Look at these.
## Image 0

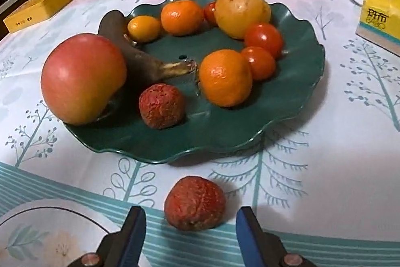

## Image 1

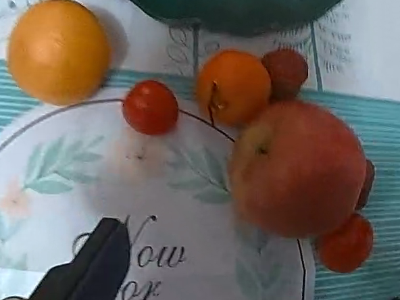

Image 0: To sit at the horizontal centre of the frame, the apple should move right.
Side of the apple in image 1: right.
